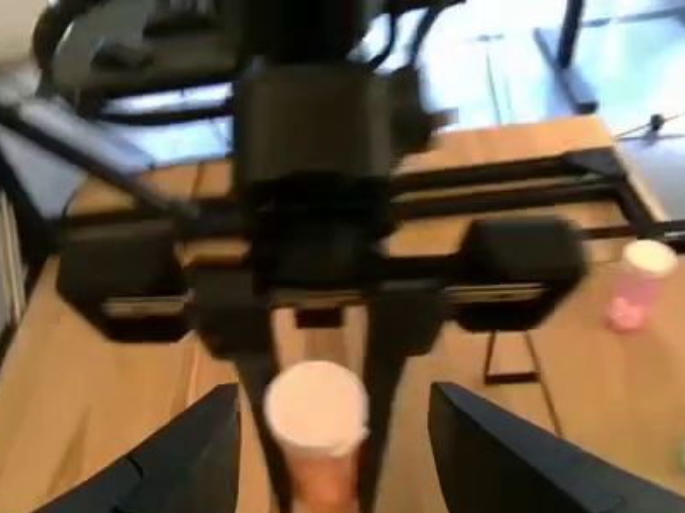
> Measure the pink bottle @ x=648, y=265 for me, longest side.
61 mm
